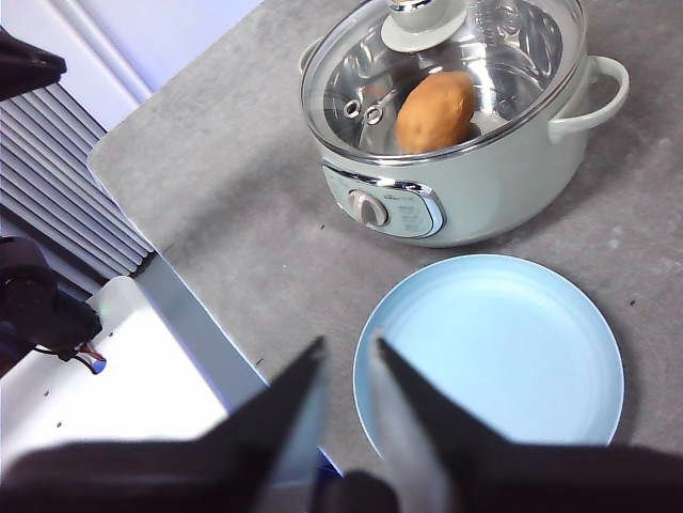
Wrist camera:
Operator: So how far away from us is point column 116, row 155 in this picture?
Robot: Around 75.7 centimeters.
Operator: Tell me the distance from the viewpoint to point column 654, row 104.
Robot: Around 46.6 centimeters.
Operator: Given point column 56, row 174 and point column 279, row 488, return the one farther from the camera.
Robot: Point column 56, row 174.
